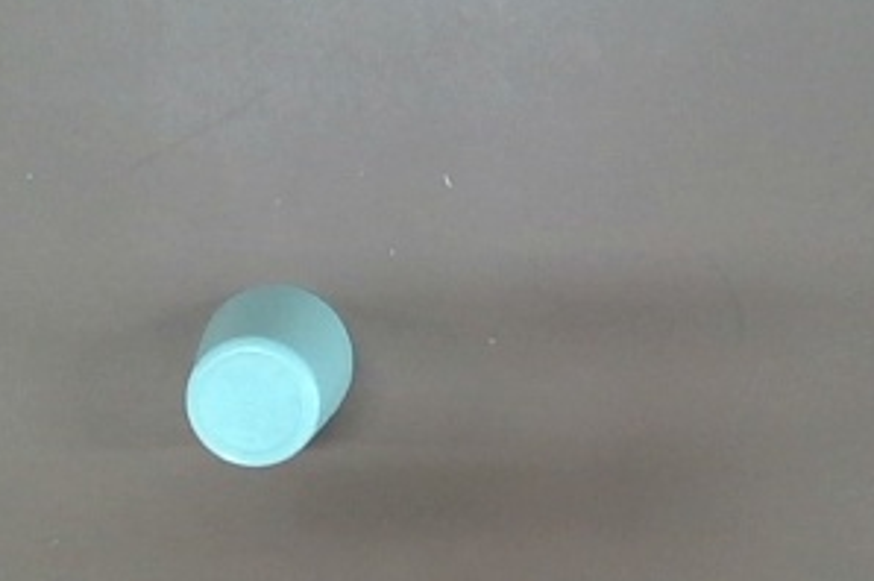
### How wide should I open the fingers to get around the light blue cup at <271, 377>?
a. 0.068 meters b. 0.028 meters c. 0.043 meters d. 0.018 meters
a

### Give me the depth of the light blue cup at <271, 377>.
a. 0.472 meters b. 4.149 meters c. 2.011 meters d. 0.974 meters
a

